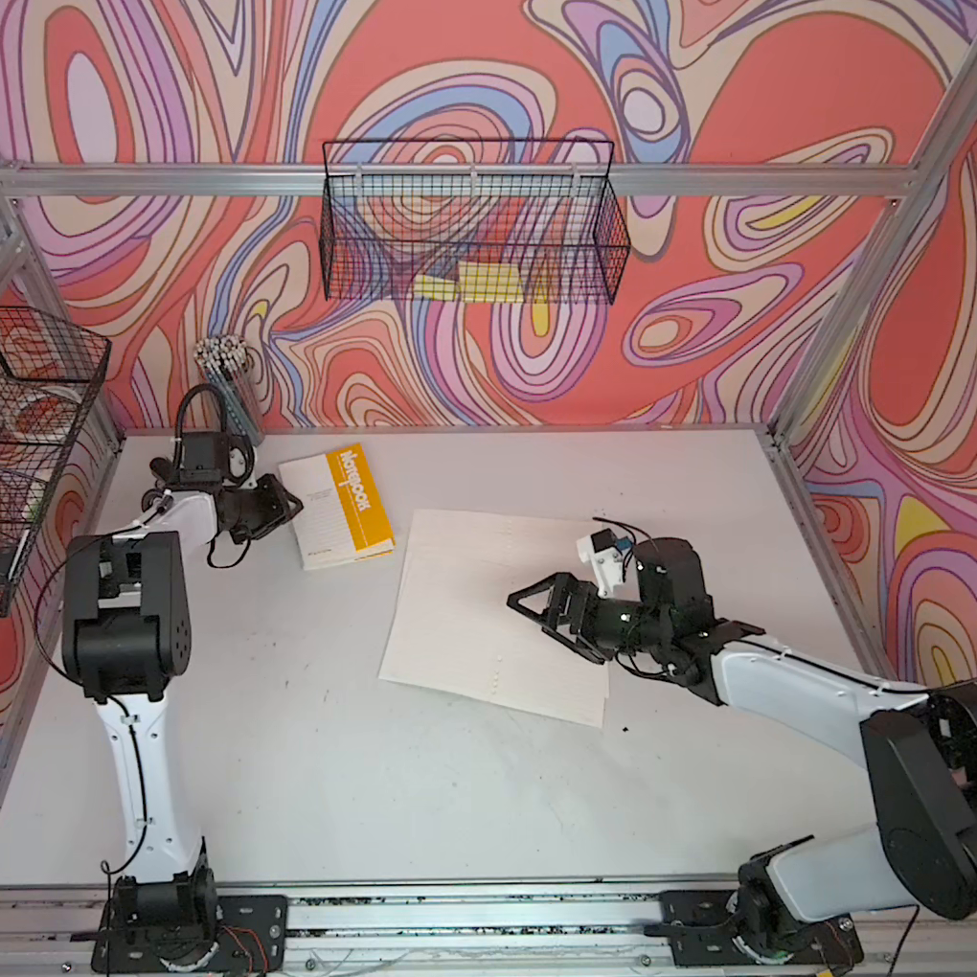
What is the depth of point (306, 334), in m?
1.112
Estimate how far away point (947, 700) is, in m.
0.476
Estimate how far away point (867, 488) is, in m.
1.035
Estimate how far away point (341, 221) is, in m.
0.986
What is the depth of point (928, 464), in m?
0.915
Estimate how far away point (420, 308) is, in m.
1.091
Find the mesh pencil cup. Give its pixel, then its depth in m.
(226, 358), 1.067 m
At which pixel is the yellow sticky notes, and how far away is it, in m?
(470, 283), 0.837 m
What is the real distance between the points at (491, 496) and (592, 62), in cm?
60.1
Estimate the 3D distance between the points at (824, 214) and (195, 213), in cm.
86.8
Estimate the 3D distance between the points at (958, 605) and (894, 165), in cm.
56.8
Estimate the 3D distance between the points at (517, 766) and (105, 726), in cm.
48.9
